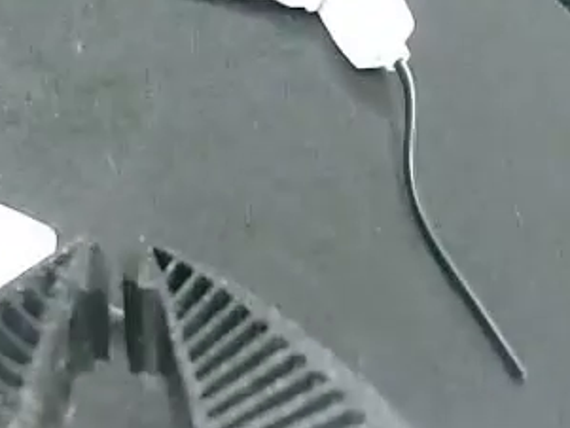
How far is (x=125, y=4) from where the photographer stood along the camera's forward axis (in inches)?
12.52

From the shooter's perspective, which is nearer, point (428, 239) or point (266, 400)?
point (266, 400)

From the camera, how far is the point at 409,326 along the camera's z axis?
304 millimetres

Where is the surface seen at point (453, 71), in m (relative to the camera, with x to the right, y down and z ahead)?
(0.075, -0.064, 0.394)

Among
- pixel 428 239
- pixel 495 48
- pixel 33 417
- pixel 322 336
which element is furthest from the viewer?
pixel 495 48

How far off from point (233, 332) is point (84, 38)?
0.710 feet

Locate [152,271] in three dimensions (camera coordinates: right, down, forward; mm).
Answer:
(-18, 8, 120)

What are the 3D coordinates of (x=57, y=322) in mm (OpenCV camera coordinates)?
(-29, 14, 108)

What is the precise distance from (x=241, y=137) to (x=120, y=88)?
48mm

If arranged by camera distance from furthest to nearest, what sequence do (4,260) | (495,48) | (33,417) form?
(495,48) > (4,260) > (33,417)

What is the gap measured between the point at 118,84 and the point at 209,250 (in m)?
0.069

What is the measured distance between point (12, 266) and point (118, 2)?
4.92 inches

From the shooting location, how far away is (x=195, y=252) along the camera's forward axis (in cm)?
27.6

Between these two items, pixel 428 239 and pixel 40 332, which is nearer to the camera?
pixel 40 332

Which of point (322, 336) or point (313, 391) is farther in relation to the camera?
point (322, 336)

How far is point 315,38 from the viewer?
0.361 m

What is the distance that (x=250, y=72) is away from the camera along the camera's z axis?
0.331 metres

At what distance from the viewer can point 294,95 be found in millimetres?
336

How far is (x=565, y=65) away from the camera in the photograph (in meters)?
0.438

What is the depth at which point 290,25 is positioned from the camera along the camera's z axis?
35.7 cm

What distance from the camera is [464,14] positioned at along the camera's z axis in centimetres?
42.1

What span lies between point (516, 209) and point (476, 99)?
5.6 cm

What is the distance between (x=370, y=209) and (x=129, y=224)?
0.097m
